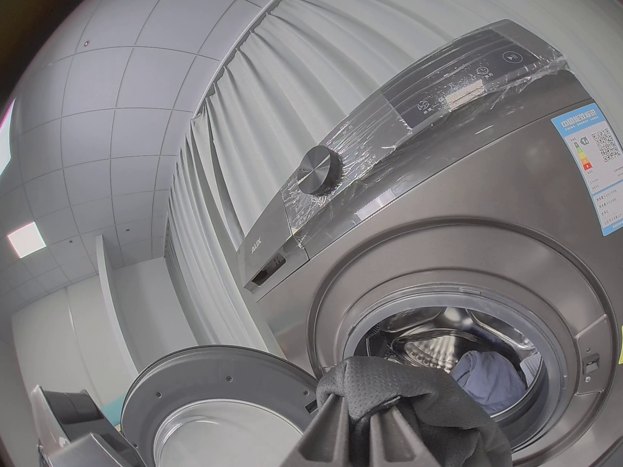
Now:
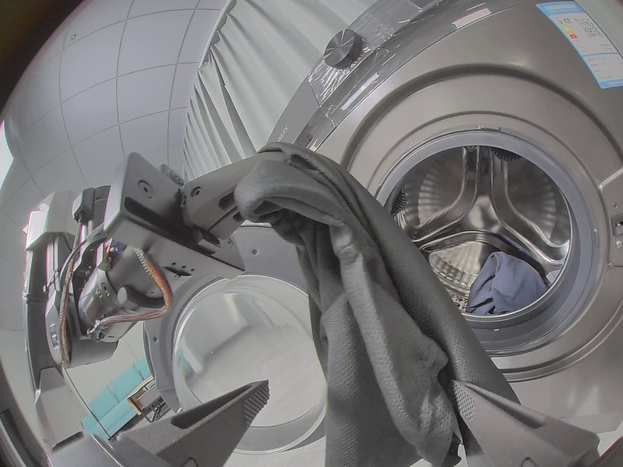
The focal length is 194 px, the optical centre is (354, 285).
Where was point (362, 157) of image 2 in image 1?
[335, 296]
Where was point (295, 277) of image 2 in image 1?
[269, 401]
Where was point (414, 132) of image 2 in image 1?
[390, 281]
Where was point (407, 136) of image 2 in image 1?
[383, 283]
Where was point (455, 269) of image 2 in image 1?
[431, 359]
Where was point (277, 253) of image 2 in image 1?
[252, 381]
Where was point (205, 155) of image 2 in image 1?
[187, 211]
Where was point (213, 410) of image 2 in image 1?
on the gripper
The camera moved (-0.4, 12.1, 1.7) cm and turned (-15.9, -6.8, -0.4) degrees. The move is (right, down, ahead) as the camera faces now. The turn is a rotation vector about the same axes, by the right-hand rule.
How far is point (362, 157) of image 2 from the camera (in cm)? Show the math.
Same point in image 1: (335, 296)
Lens distortion: too large to triangulate
Depth by eye ≈ 24.8 cm
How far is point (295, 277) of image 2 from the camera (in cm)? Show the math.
Same point in image 1: (269, 401)
Lens distortion: too large to triangulate
Depth by eye ≈ 30.8 cm
